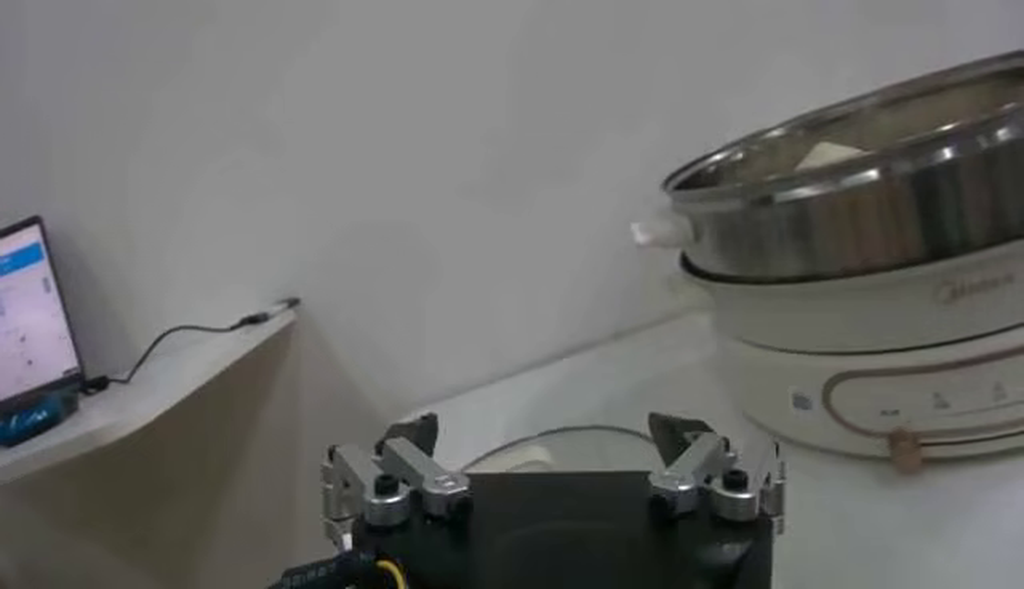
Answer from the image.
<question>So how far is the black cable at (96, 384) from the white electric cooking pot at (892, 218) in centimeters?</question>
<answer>Roughly 83.9 cm</answer>
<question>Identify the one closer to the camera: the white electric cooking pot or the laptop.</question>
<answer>The white electric cooking pot</answer>
